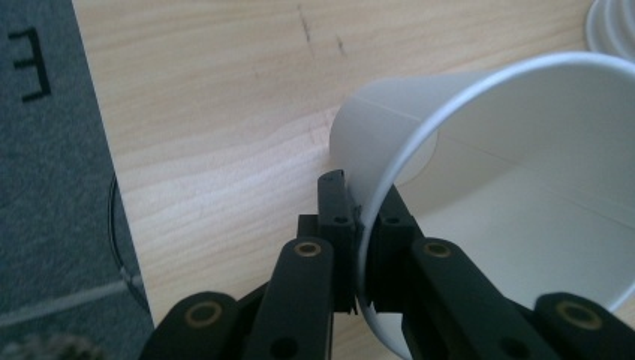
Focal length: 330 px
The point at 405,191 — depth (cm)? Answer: 20.7 centimetres.
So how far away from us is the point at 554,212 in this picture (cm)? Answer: 13.7 centimetres.
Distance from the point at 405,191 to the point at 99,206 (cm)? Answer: 91.1 centimetres.
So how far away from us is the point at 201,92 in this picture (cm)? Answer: 22.2 centimetres.
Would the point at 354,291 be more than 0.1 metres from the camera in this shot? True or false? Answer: False.
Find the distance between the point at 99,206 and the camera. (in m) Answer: 0.857 metres.
